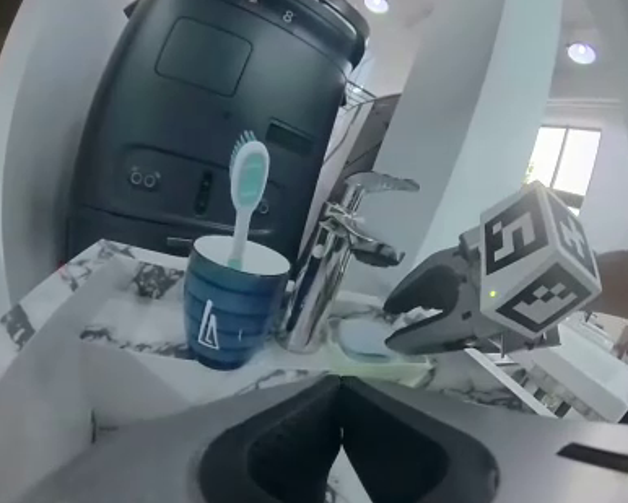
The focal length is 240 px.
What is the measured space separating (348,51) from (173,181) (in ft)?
1.613

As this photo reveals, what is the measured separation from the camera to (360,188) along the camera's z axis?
0.197 meters

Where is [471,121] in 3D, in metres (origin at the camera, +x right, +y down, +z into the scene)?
(0.229, -0.197, 0.298)

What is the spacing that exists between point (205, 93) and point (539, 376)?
93.0cm

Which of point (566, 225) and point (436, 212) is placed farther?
point (436, 212)

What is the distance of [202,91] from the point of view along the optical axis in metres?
0.397

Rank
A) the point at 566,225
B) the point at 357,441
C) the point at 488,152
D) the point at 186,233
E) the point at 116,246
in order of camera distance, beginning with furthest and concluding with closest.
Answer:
the point at 186,233, the point at 488,152, the point at 116,246, the point at 566,225, the point at 357,441

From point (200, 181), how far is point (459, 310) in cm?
47.8

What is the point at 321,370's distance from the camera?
0.228 metres

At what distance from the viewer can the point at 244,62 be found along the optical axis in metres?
0.405

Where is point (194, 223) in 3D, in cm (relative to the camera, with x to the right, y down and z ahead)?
(-24.3, -5.6, 47.9)

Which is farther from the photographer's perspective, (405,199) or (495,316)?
(405,199)

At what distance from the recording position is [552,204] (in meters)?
0.120

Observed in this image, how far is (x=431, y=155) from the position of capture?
0.364m

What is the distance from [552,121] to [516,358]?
583.5 centimetres

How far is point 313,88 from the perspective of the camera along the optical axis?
48.9 cm

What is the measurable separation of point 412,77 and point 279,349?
586 millimetres

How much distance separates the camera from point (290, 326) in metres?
0.232

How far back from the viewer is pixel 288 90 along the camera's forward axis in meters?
0.466

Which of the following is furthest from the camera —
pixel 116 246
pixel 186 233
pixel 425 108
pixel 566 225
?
pixel 186 233

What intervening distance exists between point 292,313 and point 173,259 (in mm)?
139

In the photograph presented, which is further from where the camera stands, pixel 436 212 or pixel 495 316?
pixel 436 212

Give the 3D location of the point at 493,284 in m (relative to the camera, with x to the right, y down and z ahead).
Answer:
(0.121, 0.022, 0.140)
